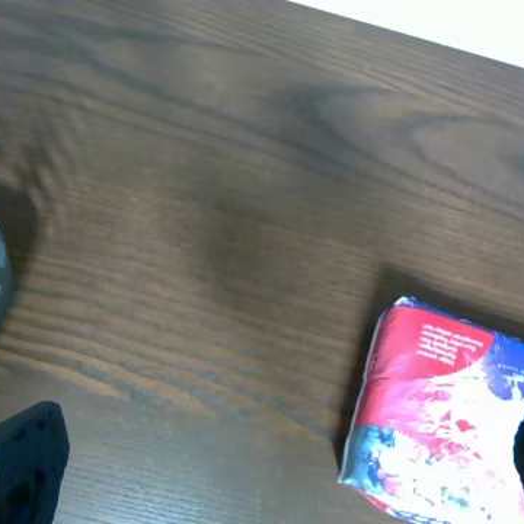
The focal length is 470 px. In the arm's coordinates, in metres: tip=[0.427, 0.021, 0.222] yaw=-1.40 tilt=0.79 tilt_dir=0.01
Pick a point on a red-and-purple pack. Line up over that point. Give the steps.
Red-and-purple pack: at (454, 380)
Where the gripper would land: (233, 422)
Gap right in the picture ≈ 0.127 m
Gap up in the picture ≈ 0.025 m
Picture right, in the arm's axes = (cos(yaw), sin(yaw)) = (cos(-1.40), sin(-1.40)) = (0.170, -0.985)
Picture up, in the arm's axes = (-sin(yaw), cos(yaw)) = (0.985, 0.170)
Move = gap right × picture right + gap up × picture up = 0.127 × (0.170, -0.985) + 0.025 × (0.985, 0.170) = (0.046, -0.121) m
Target = tip + move = (0.427, 0.021) + (0.046, -0.121) = (0.473, -0.100) m
Length of the move = √(0.046² + (-0.121)²) = 0.129 m
Already lined up (within 0.02 m)? 0.129 ≥ 0.02, so no
